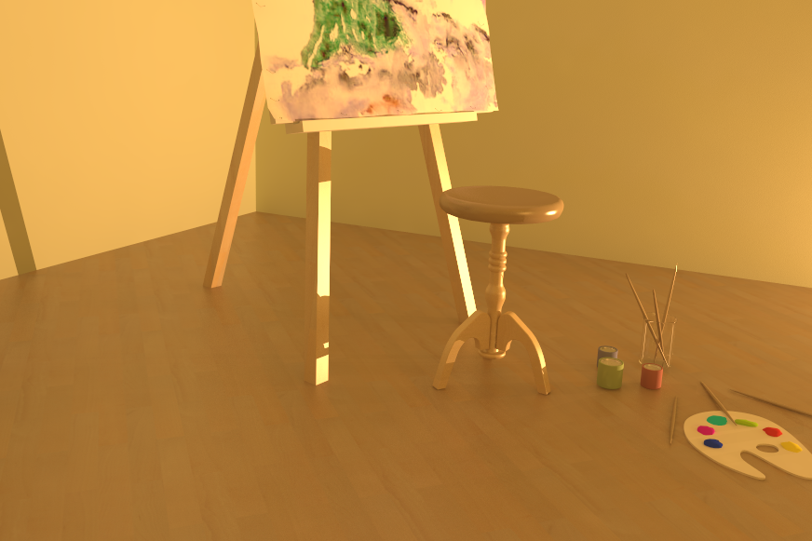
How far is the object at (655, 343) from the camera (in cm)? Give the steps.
Edges: (671, 316), (664, 367)
Real size ≈ 16.1 cm
Size in pixels = √((671 - 664)² + (367 - 316)²) = 51 px
Focal length ≈ 830 px
Distance from the camera = focal length × real size / size in pixels = 830 × 16.1 / 51 = 262.0 cm
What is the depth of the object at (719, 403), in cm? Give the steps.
Edges: (700, 381), (735, 424)
Real size ≈ 15.6 cm
Size in pixels = √((735 - 700)² + (424 - 381)²) = 55 px
Distance from the camera = focal length × real size / size in pixels = 830 × 15.6 / 55 = 235.4 cm
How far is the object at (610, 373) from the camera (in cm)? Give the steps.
Edges: (610, 357), (610, 389)
Real size ≈ 9.4 cm
Size in pixels = 389 - 357 = 32 px
Distance from the camera = focal length × real size / size in pixels = 830 × 9.4 / 32 = 243.8 cm
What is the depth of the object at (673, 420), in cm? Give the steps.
Edges: (676, 396), (670, 443)
Real size ≈ 12.6 cm
Size in pixels = √((676 - 670)² + (443 - 396)²) = 47 px
Distance from the camera = focal length × real size / size in pixels = 830 × 12.6 / 47 = 222.5 cm
